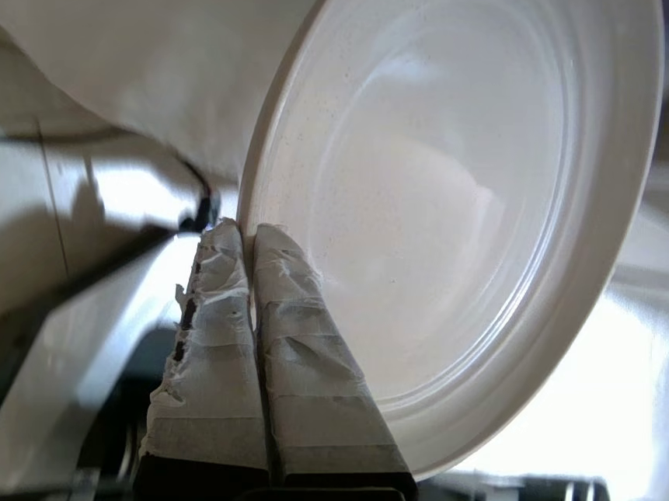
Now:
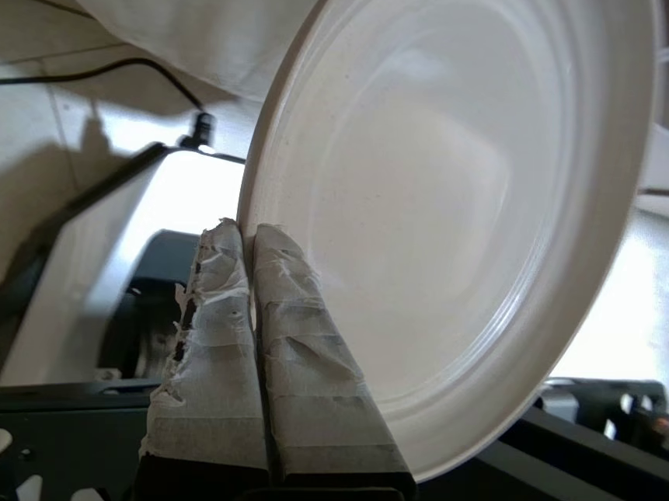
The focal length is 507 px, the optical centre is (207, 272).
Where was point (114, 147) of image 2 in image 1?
[108, 215]
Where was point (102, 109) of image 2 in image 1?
[97, 174]
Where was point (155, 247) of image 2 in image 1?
[148, 342]
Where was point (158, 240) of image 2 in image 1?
[153, 335]
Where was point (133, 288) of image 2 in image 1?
[122, 383]
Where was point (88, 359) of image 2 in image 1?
[67, 463]
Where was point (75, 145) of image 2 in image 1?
[66, 212]
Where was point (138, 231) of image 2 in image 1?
[132, 322]
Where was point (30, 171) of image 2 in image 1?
[15, 235]
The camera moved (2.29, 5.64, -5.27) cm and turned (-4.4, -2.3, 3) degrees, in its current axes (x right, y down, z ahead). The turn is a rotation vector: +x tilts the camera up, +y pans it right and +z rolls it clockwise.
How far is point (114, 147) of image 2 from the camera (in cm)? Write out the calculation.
In image 1: (108, 215)
Lens distortion: small
Corrected for the turn = (108, 215) rotated by (4.4, 2.3, -3) degrees = (124, 180)
Parallax in y = 180 − 147 = 33 px
Pixels from centre = 180 − 272 = -92 px
Depth = (focal length × move down − pixels from centre × move ahead) / parallax = (507 × 5.64 − (-92) × (-5.27)) / 33 = (2859.48 − 484.84) / 33 = 2374.64 / 33 = 72.0 cm
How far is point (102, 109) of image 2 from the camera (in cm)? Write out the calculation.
In image 1: (97, 174)
Lens distortion: small
Corrected for the turn = (97, 174) rotated by (4.4, 2.3, -3) degrees = (110, 139)
Parallax in y = 139 − 109 = 30 px
Pixels from centre = 139 − 272 = -133 px
Depth = (focal length × move down − pixels from centre × move ahead) / parallax = (507 × 5.64 − (-133) × (-5.27)) / 30 = (2859.48 − 700.91) / 30 = 2158.57 / 30 = 72.0 cm
